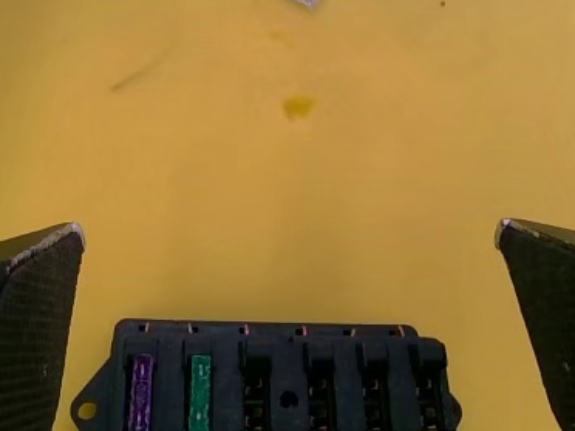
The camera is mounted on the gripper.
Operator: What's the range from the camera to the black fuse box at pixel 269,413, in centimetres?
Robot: 15.8 centimetres
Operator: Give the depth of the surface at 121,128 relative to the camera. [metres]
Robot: 0.214 metres
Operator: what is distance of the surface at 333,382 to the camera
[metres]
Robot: 0.166 metres
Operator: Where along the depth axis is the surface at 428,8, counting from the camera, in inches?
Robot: 10.9 inches
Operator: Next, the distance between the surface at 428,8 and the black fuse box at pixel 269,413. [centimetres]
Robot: 20.0 centimetres
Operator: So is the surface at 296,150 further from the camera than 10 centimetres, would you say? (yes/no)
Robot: Yes
